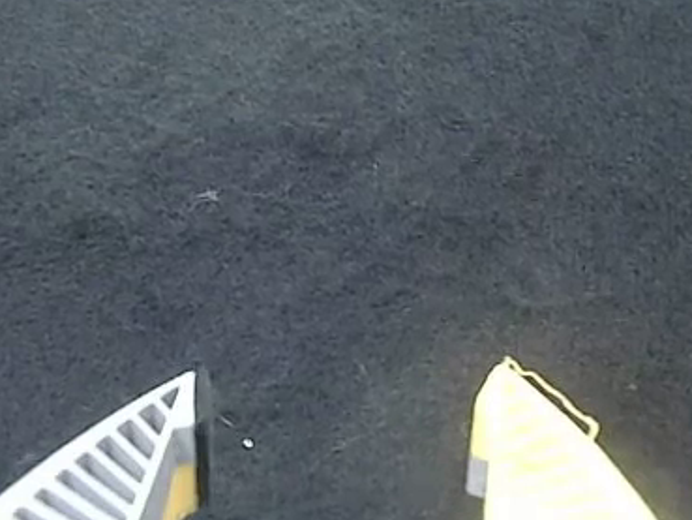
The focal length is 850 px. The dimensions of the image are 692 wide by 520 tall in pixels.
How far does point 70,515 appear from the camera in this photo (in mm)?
98

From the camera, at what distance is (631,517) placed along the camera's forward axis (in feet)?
0.319

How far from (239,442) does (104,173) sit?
0.070 meters

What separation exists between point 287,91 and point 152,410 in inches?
4.64

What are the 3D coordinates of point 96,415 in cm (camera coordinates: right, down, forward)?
(-5.0, 3.2, 16.9)

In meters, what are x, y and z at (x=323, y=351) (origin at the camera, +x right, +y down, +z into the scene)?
(-0.005, 0.020, 0.187)

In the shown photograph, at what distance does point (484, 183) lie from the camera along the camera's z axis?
0.219 m

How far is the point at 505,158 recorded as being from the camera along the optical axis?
0.224 meters

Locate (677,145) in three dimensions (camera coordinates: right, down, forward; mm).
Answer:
(88, -31, 240)

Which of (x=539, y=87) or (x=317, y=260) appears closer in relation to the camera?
(x=317, y=260)

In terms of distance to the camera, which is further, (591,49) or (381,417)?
(591,49)

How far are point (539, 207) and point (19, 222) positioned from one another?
125 millimetres

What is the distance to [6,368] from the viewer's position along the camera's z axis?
168 mm

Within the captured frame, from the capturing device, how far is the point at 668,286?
8.57 inches

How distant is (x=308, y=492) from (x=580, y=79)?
0.455 ft

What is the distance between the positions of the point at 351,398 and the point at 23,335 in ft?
0.232

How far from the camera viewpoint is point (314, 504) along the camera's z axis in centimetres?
17.2

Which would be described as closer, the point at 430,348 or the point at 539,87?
the point at 430,348

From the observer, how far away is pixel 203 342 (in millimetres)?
181

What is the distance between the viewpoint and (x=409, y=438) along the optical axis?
0.183 metres

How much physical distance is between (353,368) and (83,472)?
88mm
